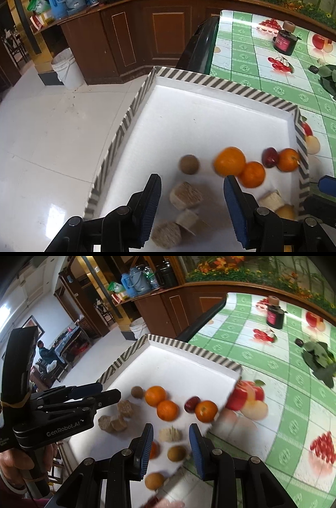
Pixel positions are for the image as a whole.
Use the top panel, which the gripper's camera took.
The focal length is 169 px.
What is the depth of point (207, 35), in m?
0.38
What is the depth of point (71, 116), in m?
1.20
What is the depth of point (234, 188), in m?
0.10
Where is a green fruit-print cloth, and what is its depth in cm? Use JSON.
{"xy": [331, 103], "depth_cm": 28.0}
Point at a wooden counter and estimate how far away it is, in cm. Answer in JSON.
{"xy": [139, 34], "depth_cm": 110.0}
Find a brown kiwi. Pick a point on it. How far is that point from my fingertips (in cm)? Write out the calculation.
Where the fingertips would meet: pixel (191, 183), depth ~ 13.1 cm
Brown kiwi: pixel (189, 163), depth ~ 18.5 cm
Forward = object depth - fingertip depth = 18.5 - 13.1 = 5.4 cm
Right of the fingertips ~ -0.3 cm
Down from the fingertips ~ -0.8 cm
Straight-line distance = sqrt(forward**2 + right**2 + down**2) = sqrt(5.4**2 + (-0.3)**2 + (-0.8)**2) = 5.5 cm
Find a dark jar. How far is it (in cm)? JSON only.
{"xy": [286, 40], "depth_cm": 32.9}
